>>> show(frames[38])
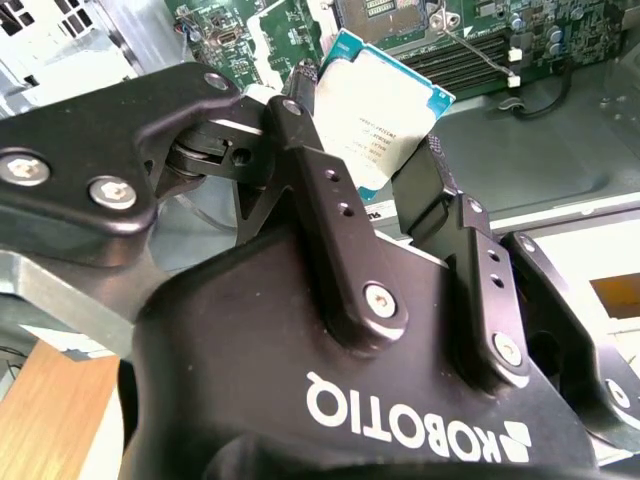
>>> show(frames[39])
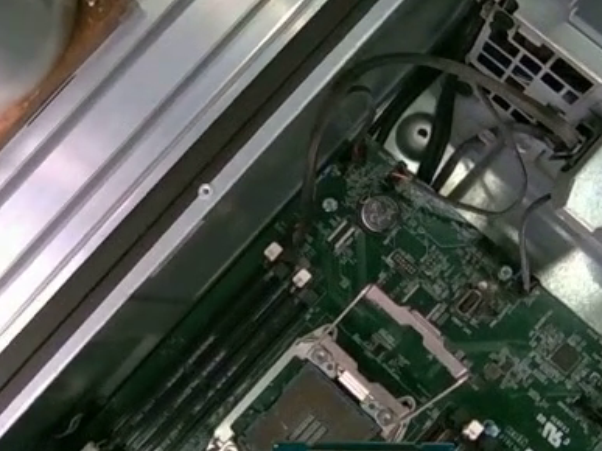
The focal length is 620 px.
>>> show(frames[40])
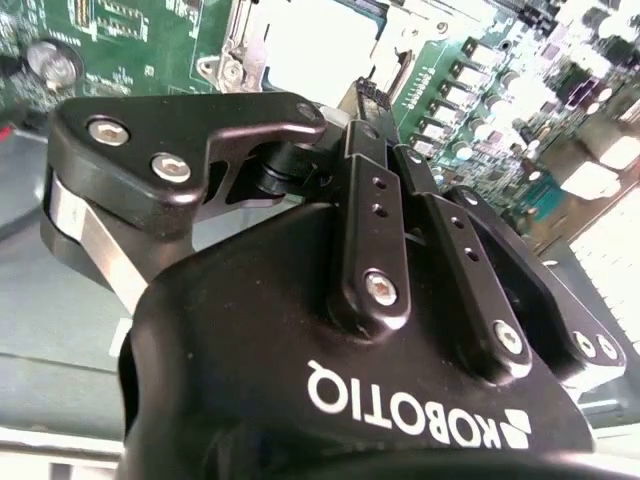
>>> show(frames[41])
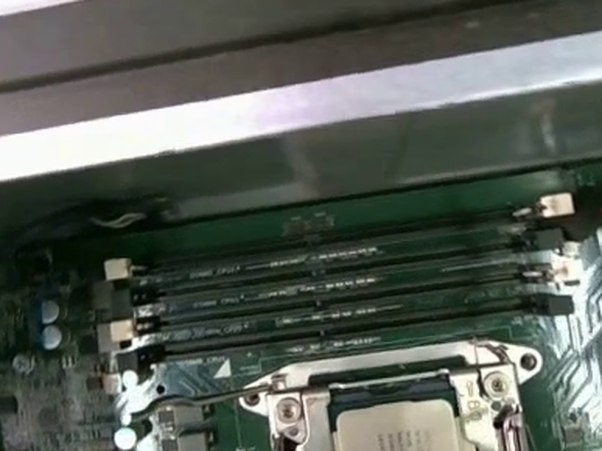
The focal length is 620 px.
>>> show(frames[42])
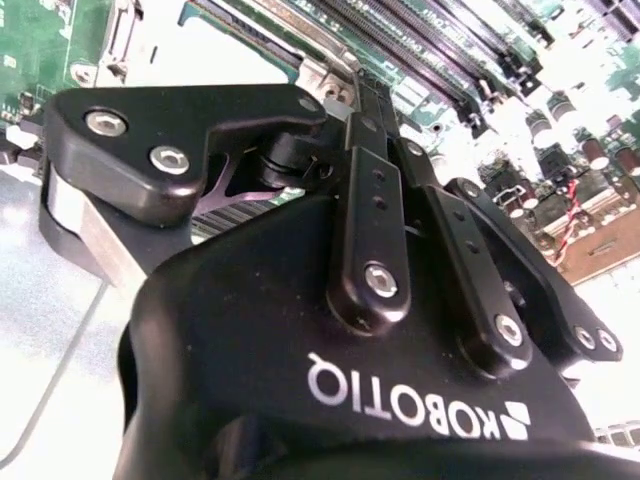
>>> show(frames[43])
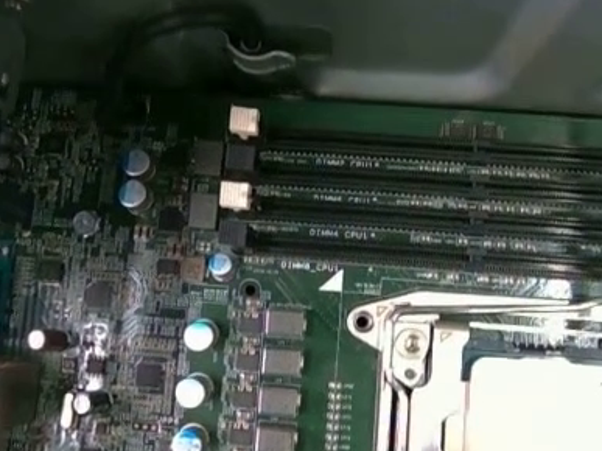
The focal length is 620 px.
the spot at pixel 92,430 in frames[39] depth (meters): 0.331
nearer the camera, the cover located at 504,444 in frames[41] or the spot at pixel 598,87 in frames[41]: spot at pixel 598,87 in frames[41]
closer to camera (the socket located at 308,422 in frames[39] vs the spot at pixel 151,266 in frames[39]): spot at pixel 151,266 in frames[39]
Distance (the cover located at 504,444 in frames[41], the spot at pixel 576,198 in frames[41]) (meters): 0.083
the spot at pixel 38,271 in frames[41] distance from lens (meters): 0.221
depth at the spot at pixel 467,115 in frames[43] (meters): 0.179
